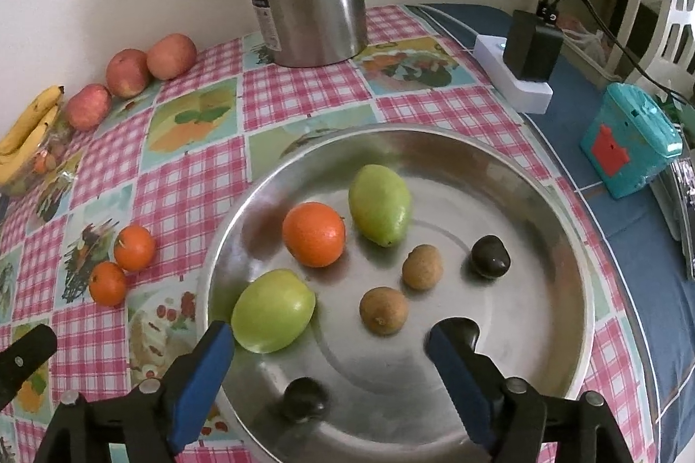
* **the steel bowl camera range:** 5.5 inches.
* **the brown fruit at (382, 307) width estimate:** 1.0 inches.
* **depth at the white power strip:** 8.6 inches.
